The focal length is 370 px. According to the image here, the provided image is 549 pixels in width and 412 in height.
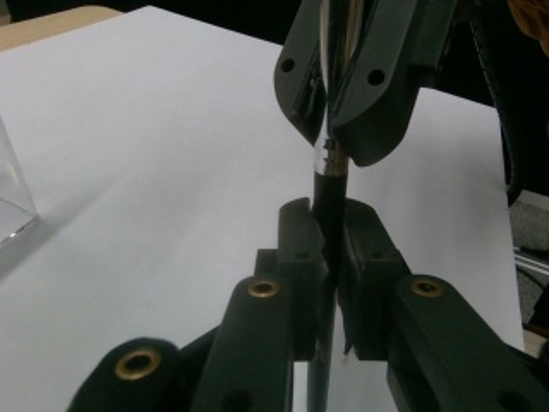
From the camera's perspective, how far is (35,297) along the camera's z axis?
19.0cm

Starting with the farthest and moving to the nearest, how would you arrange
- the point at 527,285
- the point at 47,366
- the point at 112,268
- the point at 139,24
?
the point at 527,285 > the point at 139,24 > the point at 112,268 > the point at 47,366

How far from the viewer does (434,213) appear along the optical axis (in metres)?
0.283

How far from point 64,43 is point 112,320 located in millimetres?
353

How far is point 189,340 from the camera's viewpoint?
0.184 meters

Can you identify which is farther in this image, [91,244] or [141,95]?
[141,95]

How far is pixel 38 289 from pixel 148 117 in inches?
7.04

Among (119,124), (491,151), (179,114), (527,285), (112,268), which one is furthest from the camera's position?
(527,285)

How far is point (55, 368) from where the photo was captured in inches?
6.57

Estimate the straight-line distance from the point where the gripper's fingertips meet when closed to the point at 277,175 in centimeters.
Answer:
18.2

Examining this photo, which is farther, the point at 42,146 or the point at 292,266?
the point at 42,146

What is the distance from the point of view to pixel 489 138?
388mm

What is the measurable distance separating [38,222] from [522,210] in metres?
1.695

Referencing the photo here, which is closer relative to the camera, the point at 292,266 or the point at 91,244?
the point at 292,266

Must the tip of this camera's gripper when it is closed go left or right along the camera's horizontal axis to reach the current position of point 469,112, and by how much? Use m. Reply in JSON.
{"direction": "right", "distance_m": 0.216}

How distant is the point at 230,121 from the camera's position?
342mm

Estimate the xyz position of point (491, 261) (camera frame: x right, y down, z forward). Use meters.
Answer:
(0.151, 0.039, 0.252)

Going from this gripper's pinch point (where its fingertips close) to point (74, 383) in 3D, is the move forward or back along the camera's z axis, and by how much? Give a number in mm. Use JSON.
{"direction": "forward", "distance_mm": 50}

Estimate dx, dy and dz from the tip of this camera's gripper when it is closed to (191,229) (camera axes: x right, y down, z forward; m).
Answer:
(-0.067, 0.007, 0.126)

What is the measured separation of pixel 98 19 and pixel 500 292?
1.895 ft

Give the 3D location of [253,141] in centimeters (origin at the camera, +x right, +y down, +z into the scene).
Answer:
(-1.8, -5.5, 32.2)

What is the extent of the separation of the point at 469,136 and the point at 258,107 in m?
0.223

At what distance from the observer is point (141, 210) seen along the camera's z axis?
9.62 inches

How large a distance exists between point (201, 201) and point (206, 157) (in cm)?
5.2

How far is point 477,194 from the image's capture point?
308 millimetres

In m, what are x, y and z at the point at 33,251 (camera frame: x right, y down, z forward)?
(-0.134, 0.025, 0.211)

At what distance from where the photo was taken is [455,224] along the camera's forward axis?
0.277m
